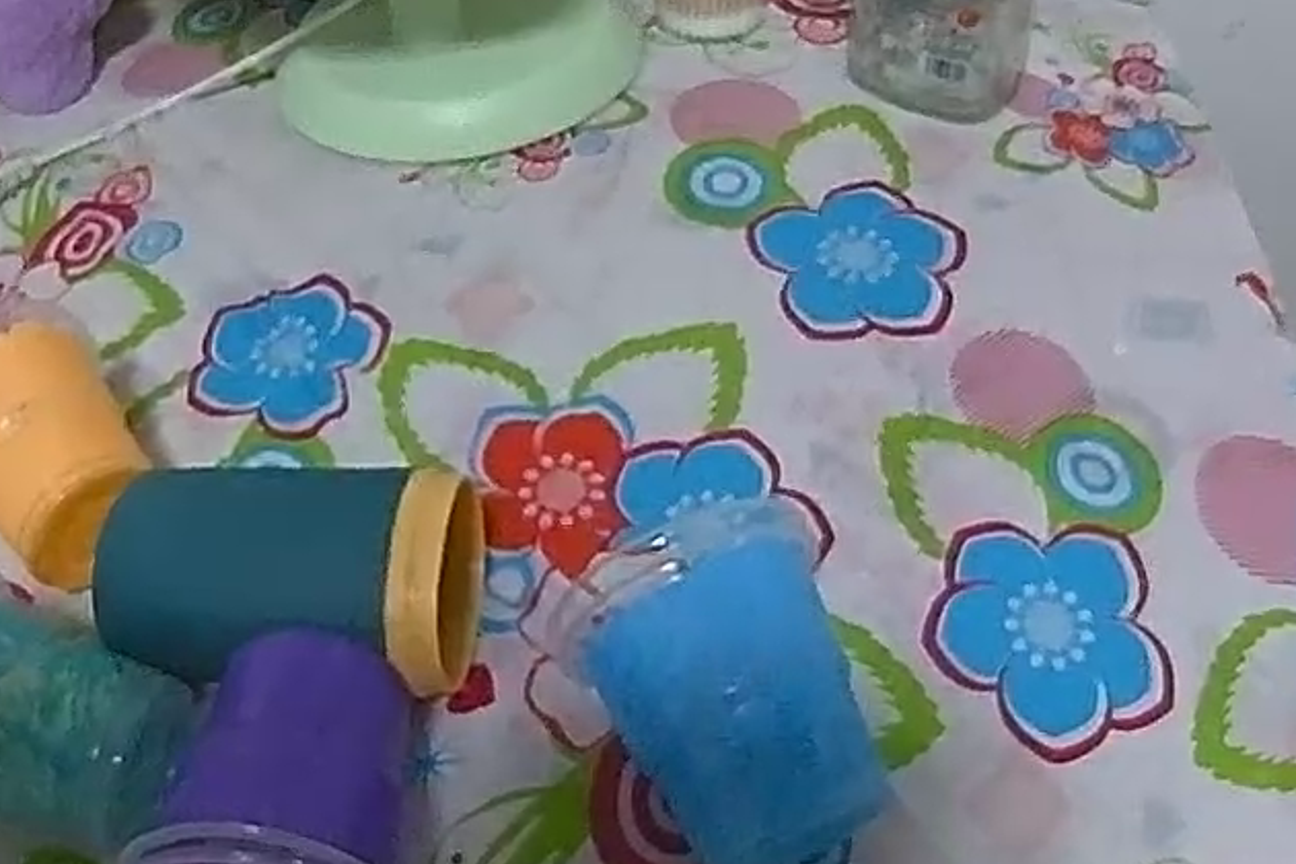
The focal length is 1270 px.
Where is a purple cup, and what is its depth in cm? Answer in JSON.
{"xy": [264, 860], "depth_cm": 27.3}
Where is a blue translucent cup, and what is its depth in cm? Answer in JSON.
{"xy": [710, 657], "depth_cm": 30.5}
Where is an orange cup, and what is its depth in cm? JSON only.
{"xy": [25, 433], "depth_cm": 38.7}
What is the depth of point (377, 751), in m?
0.32
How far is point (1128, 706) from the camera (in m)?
0.34
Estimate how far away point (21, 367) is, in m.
0.40
